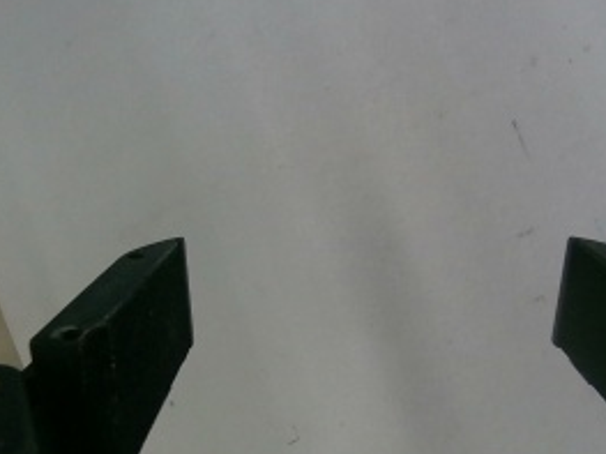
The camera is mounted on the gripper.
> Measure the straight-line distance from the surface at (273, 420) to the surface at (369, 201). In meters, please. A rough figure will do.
0.10
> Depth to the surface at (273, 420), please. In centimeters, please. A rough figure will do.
21
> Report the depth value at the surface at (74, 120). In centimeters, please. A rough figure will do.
23
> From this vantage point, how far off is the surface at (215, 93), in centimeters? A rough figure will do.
22
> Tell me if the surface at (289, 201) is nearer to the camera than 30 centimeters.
yes
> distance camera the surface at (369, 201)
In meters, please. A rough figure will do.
0.21
